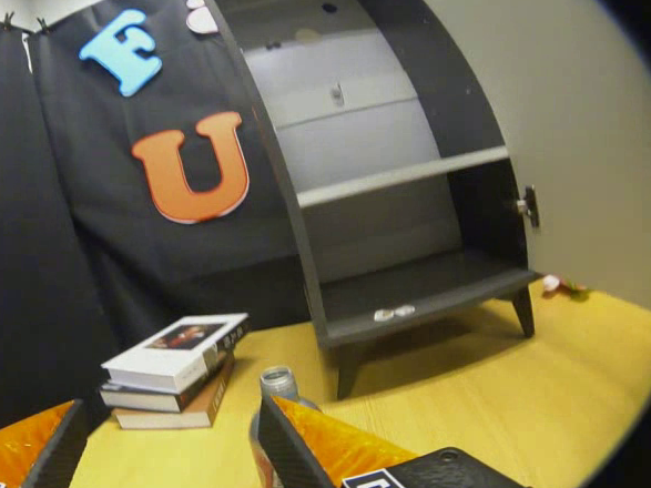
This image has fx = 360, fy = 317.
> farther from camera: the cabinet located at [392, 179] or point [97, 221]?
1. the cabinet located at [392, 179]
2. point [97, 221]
2
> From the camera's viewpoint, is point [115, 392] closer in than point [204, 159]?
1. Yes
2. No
1
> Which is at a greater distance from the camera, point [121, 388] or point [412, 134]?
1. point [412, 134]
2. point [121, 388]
1
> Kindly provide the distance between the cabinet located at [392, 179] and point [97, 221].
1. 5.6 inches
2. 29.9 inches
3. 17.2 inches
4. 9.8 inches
2
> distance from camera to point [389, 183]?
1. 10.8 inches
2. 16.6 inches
2
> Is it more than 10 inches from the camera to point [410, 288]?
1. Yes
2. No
1
